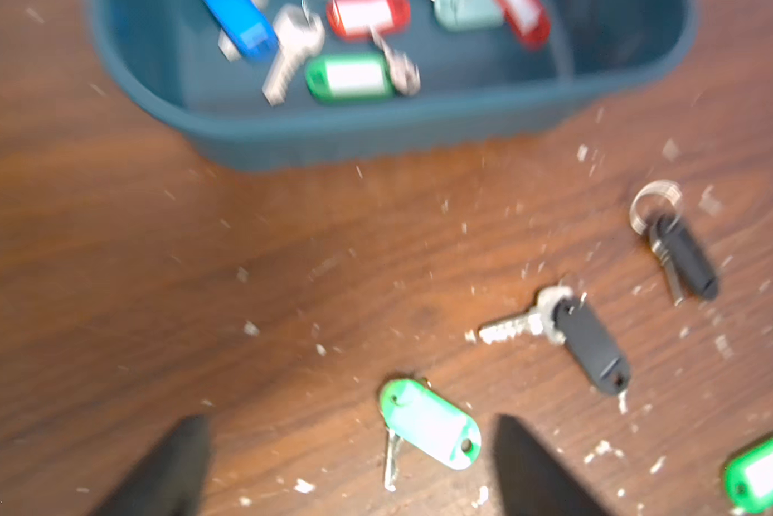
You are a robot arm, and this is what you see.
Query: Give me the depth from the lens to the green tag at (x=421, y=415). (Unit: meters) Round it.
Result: Roughly 0.17 m
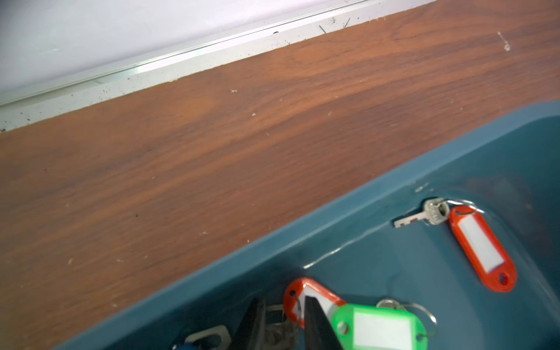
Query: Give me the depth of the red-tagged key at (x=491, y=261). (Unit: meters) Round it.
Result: Roughly 0.11 m
